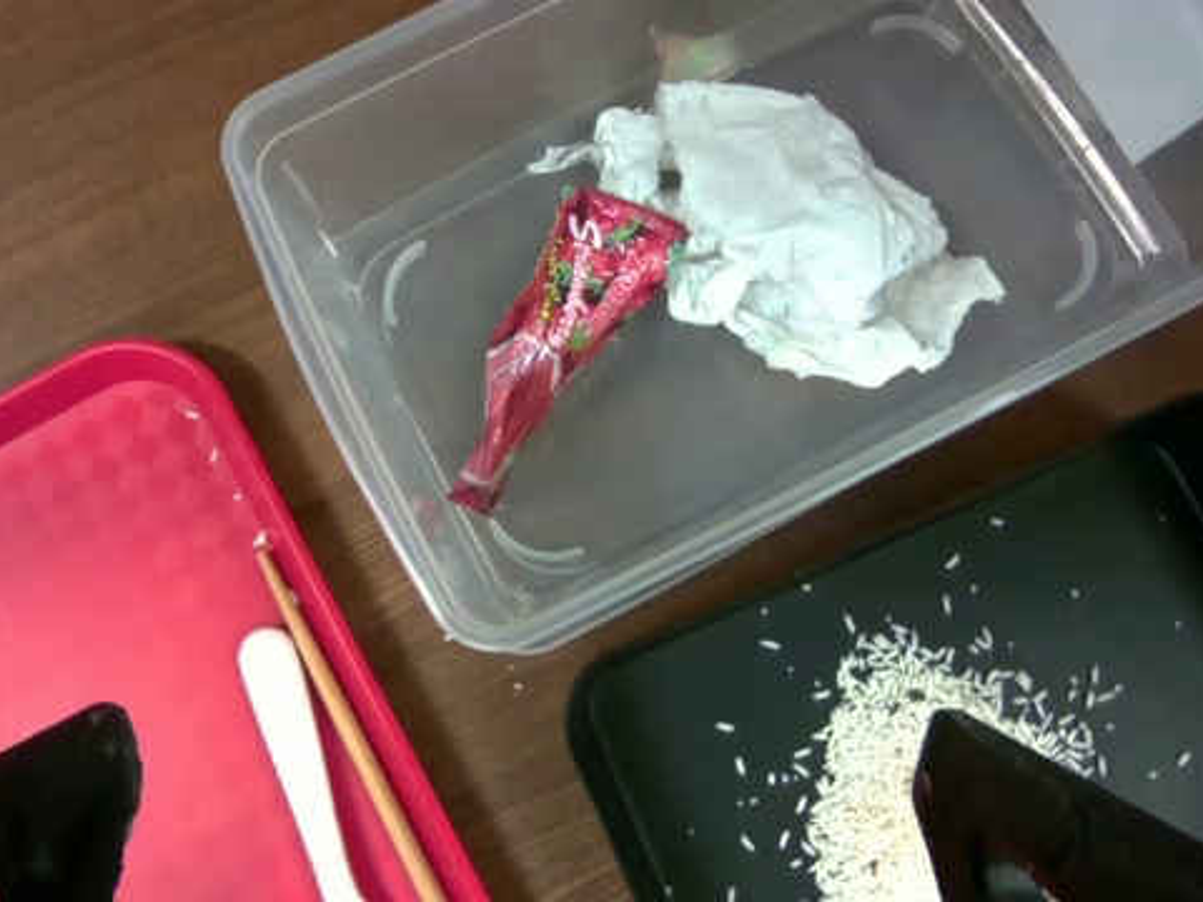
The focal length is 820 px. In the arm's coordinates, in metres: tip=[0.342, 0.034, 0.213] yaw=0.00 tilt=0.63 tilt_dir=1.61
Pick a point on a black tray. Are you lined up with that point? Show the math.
Black tray: pixel (1166, 534)
Spot straight below the gripper: (545, 656)
Offset right in the image ~ 0.241 m
Offset up in the image ~ 0.046 m
Image right, in the arm's axes = (cos(yaw), sin(yaw)) = (cos(0.00), sin(0.00)) = (1.000, 0.000)
Image up, in the arm's axes = (-sin(yaw), cos(yaw)) = (0.000, 1.000)
Move = offset right * image right + offset up * image up = 0.241 * (1.000, 0.000) + 0.046 * (0.000, 1.000) = (0.241, 0.046) m
Target = tip + move = (0.342, 0.034) + (0.241, 0.046) = (0.583, 0.080) m
Distance to move = sqrt(0.241**2 + 0.046**2) = 0.245 m
Lined up (within 0.02 m)? 0.245 >= 0.02, so no
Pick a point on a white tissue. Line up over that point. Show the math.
White tissue: pixel (820, 271)
Spot straight below the gripper: (545, 656)
Offset right in the image ~ 0.094 m
Offset up in the image ~ 0.129 m
Image right, in the arm's axes = (cos(yaw), sin(yaw)) = (cos(0.00), sin(0.00)) = (1.000, 0.000)
Image up, in the arm's axes = (-sin(yaw), cos(yaw)) = (0.000, 1.000)
Move = offset right * image right + offset up * image up = 0.094 * (1.000, 0.000) + 0.129 * (0.000, 1.000) = (0.094, 0.129) m
Target = tip + move = (0.342, 0.034) + (0.094, 0.129) = (0.436, 0.163) m
Distance to move = sqrt(0.094**2 + 0.129**2) = 0.160 m
Lined up before the move (within 0.02 m)? 0.160 >= 0.02, so no
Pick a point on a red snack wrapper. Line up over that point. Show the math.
Red snack wrapper: pixel (615, 241)
Spot straight below the gripper: (545, 656)
Offset right in the image ~ 0.028 m
Offset up in the image ~ 0.157 m
Image right, in the arm's axes = (cos(yaw), sin(yaw)) = (cos(0.00), sin(0.00)) = (1.000, 0.000)
Image up, in the arm's axes = (-sin(yaw), cos(yaw)) = (0.000, 1.000)
Move = offset right * image right + offset up * image up = 0.028 * (1.000, 0.000) + 0.157 * (0.000, 1.000) = (0.028, 0.157) m
Target = tip + move = (0.342, 0.034) + (0.028, 0.157) = (0.370, 0.191) m
Distance to move = sqrt(0.028**2 + 0.157**2) = 0.159 m
Lined up before the move (within 0.02 m)? 0.159 >= 0.02, so no
